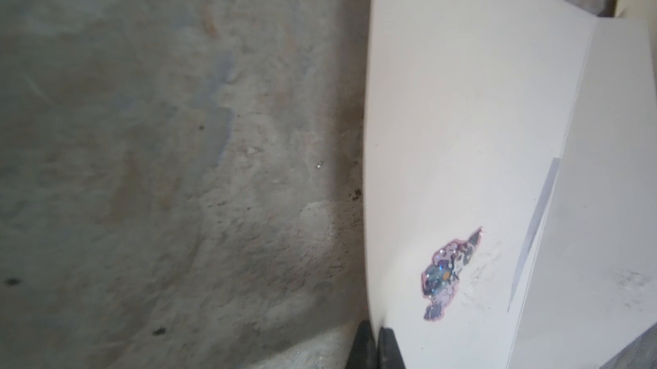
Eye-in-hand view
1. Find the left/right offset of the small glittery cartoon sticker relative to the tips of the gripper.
right 1.4 inches
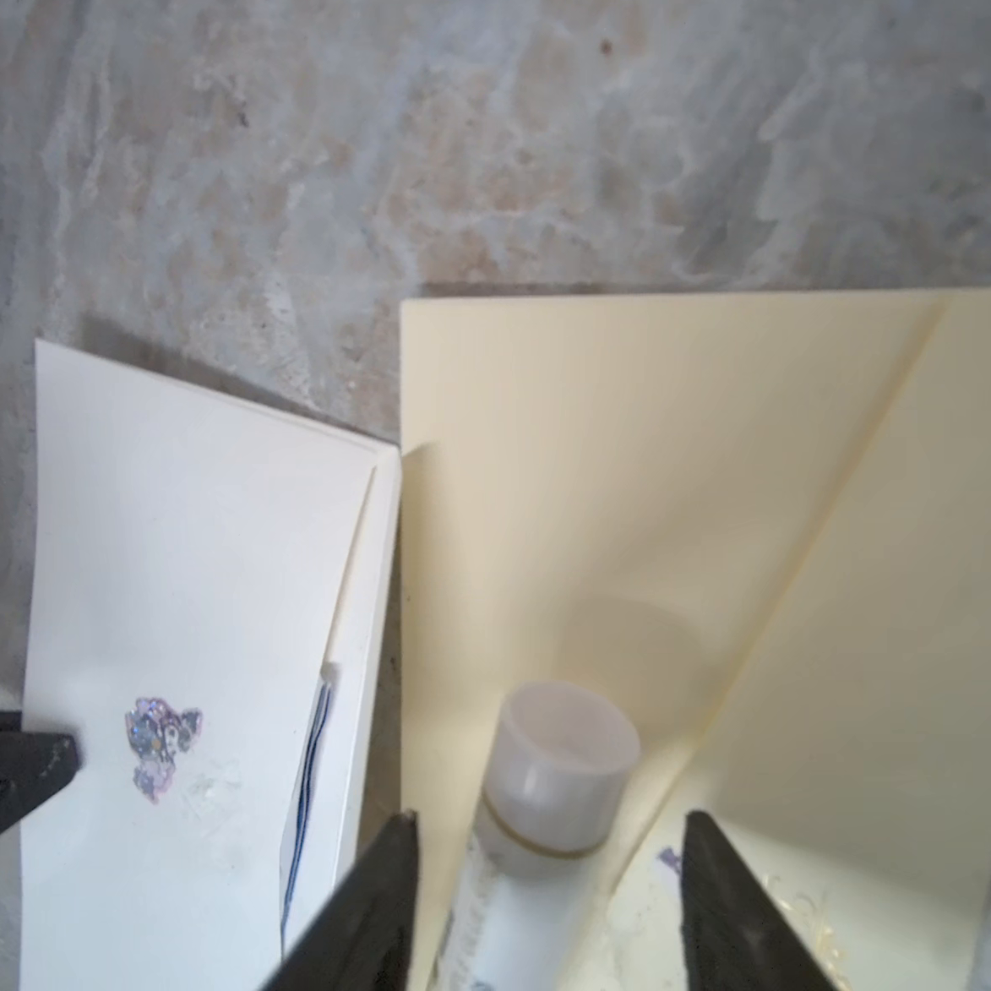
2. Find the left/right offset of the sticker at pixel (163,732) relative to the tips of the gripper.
left 4.3 inches
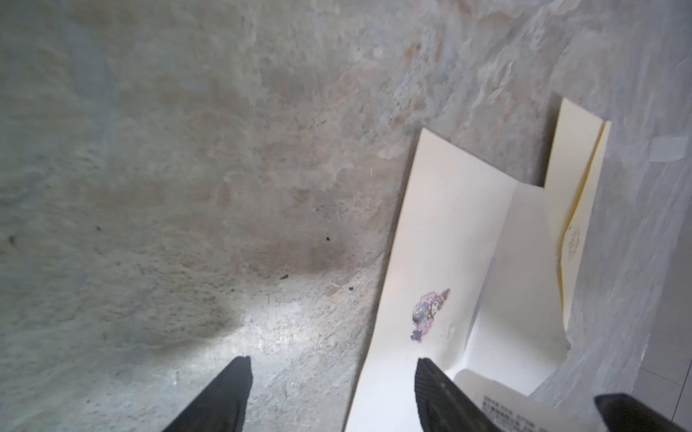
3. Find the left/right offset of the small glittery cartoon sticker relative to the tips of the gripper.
right 2.6 inches
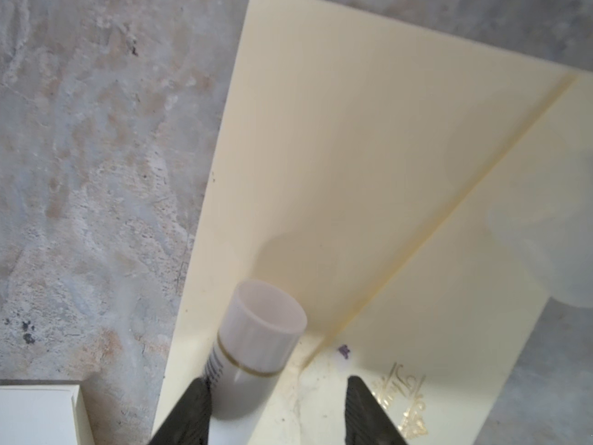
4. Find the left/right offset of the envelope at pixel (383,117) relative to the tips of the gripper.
right 1.4 inches
